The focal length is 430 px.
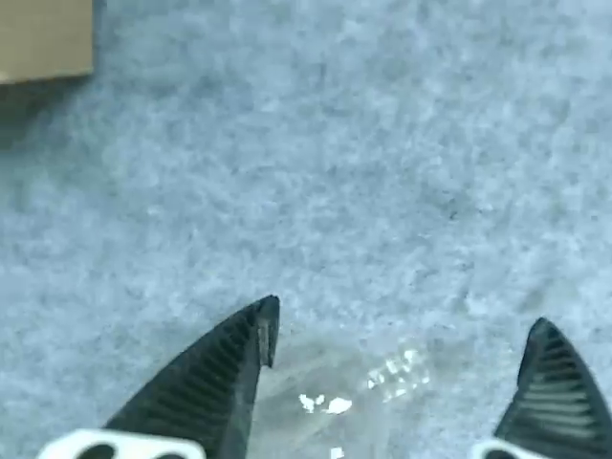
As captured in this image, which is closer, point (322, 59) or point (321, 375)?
point (322, 59)

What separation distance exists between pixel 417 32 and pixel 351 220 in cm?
5.0

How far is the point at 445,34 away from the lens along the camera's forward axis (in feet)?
0.345

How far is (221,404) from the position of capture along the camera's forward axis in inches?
3.38

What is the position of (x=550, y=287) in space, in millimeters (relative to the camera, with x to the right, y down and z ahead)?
(69, 17, 129)

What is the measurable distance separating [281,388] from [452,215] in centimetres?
8.0

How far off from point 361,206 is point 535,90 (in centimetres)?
5.3

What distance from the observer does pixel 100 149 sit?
116mm

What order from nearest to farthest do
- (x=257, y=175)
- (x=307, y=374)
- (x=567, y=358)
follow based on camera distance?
(x=567, y=358) < (x=257, y=175) < (x=307, y=374)

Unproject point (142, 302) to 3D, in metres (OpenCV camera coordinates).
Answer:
(-0.054, 0.022, 0.133)

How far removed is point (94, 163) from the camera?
0.386ft

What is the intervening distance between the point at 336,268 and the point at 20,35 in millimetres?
91

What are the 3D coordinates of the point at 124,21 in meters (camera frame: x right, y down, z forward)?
(-0.047, -0.051, 0.105)

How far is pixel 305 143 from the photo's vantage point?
11.5 cm

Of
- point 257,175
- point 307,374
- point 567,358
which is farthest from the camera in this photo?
point 307,374

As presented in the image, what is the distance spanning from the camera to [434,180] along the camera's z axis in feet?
0.387

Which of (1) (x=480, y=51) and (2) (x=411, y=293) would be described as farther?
(2) (x=411, y=293)

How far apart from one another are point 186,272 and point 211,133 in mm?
43

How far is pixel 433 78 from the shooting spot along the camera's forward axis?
10.9cm

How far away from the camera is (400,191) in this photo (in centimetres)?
11.9

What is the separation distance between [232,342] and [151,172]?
52mm

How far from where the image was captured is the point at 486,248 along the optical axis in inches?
4.91

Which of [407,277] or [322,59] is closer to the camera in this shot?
[322,59]
